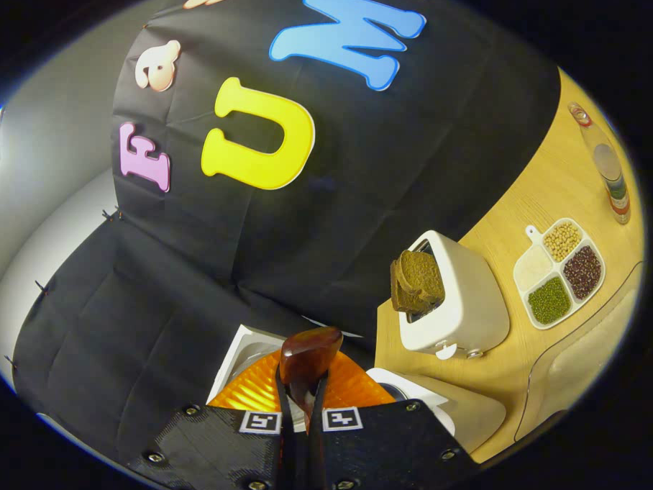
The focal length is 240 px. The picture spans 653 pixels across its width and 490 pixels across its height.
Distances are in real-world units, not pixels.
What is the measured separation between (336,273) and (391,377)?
0.500 meters

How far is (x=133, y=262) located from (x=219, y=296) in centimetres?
55.6

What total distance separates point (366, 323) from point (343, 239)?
45.0 cm

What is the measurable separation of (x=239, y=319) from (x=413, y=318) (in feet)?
2.503

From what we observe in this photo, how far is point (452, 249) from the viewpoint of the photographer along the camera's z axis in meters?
0.367

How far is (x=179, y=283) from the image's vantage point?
863mm

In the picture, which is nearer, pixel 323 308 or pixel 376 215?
pixel 376 215

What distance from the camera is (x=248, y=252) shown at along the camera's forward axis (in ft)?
2.640

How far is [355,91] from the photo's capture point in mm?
426

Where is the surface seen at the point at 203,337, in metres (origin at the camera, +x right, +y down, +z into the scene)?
(-0.533, 0.464, 0.845)

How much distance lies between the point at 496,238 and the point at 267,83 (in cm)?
69.6

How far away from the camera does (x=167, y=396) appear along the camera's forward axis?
1.873 feet

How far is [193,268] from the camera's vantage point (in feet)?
2.767

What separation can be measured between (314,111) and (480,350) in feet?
2.173

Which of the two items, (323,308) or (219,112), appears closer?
(219,112)

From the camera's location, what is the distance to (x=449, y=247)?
369mm

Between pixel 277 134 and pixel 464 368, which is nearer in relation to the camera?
pixel 464 368

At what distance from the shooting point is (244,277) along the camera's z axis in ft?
2.861

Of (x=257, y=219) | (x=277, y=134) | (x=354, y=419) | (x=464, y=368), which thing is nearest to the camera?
(x=354, y=419)

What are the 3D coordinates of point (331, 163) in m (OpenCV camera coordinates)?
(0.018, -0.238, 0.569)

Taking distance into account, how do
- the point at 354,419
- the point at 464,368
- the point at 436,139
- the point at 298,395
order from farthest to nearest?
the point at 436,139 → the point at 464,368 → the point at 298,395 → the point at 354,419

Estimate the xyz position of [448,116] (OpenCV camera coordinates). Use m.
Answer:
(0.297, -0.339, 0.409)

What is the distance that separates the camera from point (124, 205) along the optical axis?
0.783m
